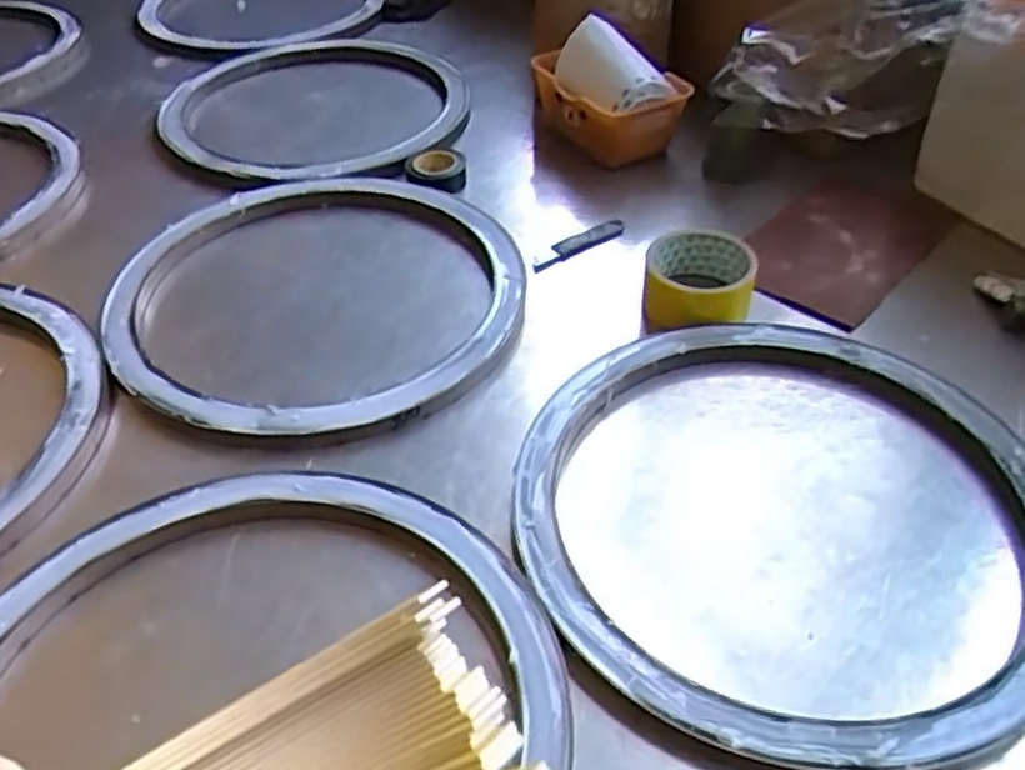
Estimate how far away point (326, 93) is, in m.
0.94
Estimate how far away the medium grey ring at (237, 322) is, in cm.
71.1
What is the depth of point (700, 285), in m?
0.67
